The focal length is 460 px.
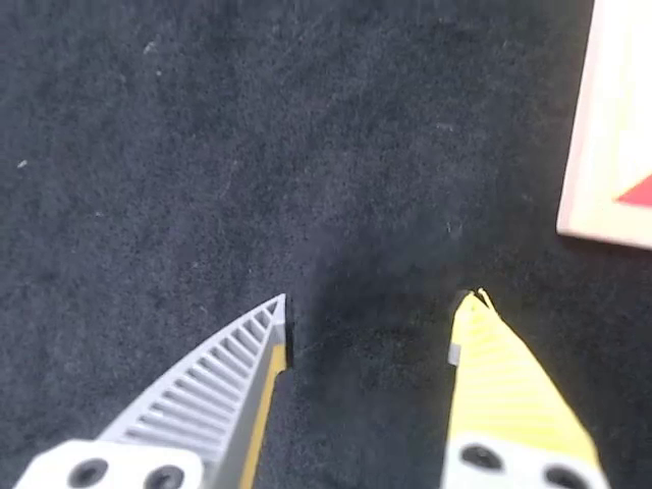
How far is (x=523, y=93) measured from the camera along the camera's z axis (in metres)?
0.144

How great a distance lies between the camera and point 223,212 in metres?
0.149

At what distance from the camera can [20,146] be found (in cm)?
15.3

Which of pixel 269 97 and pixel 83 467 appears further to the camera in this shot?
pixel 269 97

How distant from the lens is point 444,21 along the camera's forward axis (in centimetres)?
14.5

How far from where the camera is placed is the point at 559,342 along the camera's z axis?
0.143m

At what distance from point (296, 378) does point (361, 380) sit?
0.021 m

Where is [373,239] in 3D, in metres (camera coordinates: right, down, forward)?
(0.015, -0.002, 0.146)

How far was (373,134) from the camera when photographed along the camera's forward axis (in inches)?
5.76

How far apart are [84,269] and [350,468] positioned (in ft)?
0.354

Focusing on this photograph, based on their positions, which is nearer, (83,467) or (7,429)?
(83,467)

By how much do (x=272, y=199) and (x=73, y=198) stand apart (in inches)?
2.60

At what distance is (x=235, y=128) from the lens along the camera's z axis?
0.489ft

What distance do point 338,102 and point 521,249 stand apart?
0.241ft

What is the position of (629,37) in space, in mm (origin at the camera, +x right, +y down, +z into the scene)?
(94, -65, 141)

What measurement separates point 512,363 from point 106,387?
12.5 cm

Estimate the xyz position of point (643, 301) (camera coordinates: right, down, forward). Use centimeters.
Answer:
(9.8, 1.7, 14.3)

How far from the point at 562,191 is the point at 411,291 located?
56 mm

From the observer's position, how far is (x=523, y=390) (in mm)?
93

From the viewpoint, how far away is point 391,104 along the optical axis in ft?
0.479
